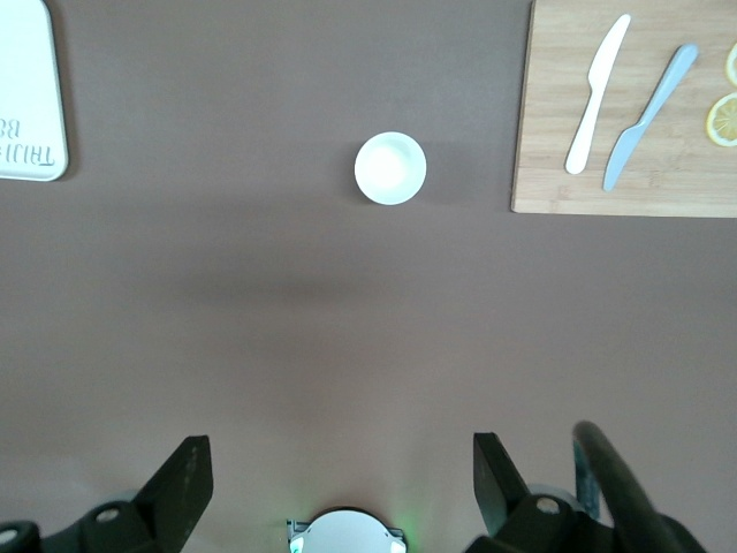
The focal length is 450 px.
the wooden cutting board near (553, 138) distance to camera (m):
0.525
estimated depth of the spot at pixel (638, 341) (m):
0.609
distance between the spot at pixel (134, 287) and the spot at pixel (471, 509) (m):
0.608
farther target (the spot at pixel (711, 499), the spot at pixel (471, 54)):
spot at pixel (711, 499)
